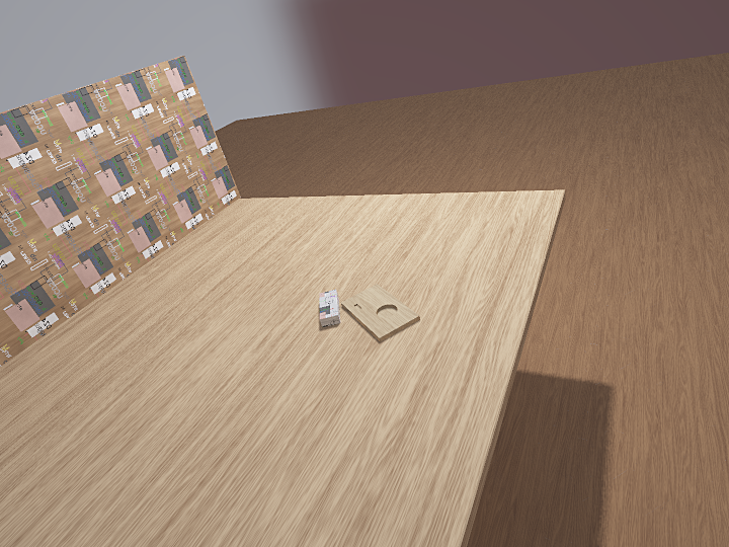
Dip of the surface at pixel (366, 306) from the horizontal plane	1 degree
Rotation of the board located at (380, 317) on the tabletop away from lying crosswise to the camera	60 degrees
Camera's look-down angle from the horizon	31 degrees
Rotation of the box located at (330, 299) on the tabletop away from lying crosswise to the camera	85 degrees
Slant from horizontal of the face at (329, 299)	0 degrees
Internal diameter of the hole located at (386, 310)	0.04 meters
